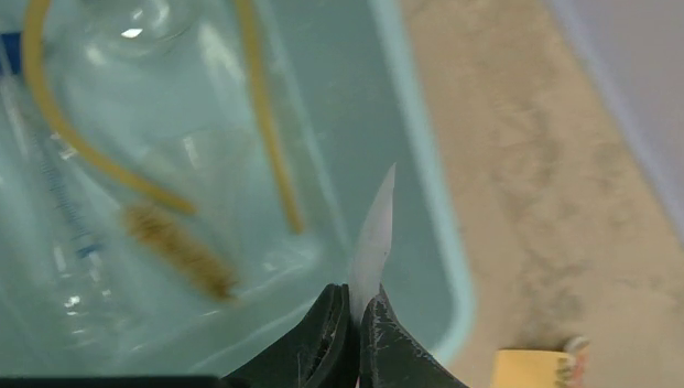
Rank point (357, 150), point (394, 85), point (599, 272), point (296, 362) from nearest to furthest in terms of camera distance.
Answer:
1. point (296, 362)
2. point (394, 85)
3. point (357, 150)
4. point (599, 272)

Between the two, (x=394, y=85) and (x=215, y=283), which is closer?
(x=394, y=85)

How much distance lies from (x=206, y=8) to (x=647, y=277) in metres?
0.580

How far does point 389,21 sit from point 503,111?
25.8 cm

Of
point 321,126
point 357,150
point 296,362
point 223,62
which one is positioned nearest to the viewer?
point 296,362

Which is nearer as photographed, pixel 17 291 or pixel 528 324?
pixel 17 291

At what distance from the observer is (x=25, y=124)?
272 millimetres

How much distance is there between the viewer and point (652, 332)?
583 mm

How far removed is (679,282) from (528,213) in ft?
1.079

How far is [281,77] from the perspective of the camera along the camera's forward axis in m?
0.317

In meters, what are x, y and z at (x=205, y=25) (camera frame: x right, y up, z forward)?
(-0.084, 0.105, 0.308)

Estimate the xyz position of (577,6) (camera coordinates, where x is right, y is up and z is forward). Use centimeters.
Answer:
(22.7, 18.1, 44.3)

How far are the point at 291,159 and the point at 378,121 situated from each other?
0.371 feet

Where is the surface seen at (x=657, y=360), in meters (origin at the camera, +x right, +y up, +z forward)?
(0.429, -0.227, 0.596)

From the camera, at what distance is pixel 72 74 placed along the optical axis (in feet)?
0.915

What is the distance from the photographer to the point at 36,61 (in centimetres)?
26.9

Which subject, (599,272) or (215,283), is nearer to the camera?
(215,283)

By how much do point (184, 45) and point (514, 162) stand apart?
0.302 m

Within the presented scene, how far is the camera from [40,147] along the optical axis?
27.5 centimetres

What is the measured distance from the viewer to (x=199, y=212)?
31.1cm

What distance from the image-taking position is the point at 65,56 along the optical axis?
10.90 inches

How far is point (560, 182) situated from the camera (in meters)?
0.473

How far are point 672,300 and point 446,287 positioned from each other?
545 mm
